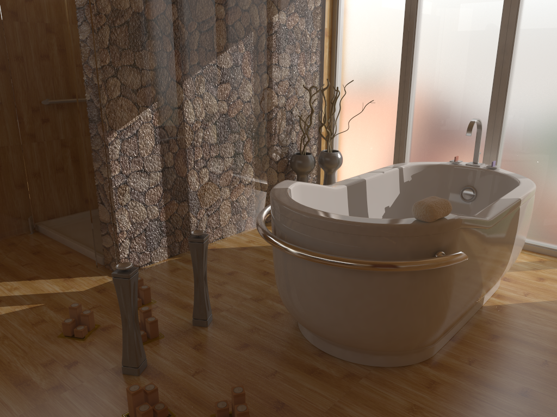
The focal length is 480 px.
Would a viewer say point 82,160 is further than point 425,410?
Yes

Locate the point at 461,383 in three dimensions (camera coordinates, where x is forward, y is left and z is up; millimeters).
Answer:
(1956, -742, -709)

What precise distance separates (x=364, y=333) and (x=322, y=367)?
0.95ft

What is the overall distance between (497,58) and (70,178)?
3237mm

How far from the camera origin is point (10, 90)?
3301mm

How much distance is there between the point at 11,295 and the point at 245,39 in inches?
83.7

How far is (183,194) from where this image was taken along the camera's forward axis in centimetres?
311

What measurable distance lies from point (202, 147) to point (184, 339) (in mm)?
1348

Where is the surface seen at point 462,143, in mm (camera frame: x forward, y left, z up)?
(3491, -1332, 470)

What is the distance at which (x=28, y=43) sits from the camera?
339 centimetres

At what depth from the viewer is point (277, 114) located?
11.9ft

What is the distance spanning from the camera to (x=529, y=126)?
3.18 metres

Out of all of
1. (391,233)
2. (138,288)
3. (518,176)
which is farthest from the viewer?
(518,176)

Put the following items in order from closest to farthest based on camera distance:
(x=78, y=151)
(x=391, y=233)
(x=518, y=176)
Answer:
(x=391, y=233) < (x=518, y=176) < (x=78, y=151)

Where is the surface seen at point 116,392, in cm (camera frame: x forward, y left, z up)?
(189, 63, -72)

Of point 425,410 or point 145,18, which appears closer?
point 425,410

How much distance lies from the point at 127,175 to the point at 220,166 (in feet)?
2.37

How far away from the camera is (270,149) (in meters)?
3.65

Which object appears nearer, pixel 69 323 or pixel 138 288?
pixel 69 323

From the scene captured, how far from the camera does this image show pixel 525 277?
290cm

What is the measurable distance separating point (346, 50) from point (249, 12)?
1038mm

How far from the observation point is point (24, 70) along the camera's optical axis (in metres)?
3.40

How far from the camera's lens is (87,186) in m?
2.85
